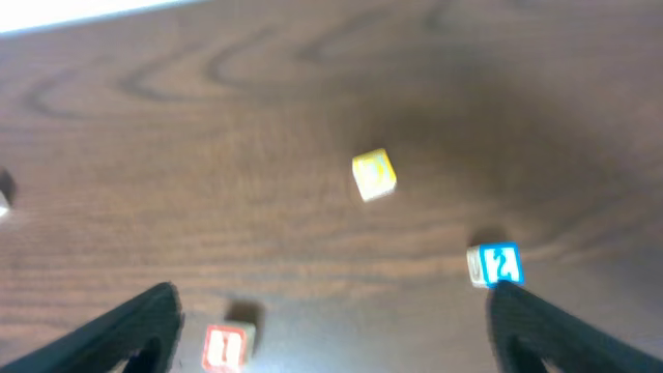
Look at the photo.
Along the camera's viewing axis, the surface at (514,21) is 34.4 cm out.
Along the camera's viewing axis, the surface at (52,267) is 31.5 cm out.
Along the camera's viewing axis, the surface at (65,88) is 36.7 cm out.
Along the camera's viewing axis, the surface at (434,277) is 28.6 cm out.
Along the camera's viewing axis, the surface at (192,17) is 37.8 cm out.
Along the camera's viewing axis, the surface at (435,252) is 29.1 cm out.
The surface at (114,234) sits 31.8 cm from the camera.
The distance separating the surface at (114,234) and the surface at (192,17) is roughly 25.0 cm.
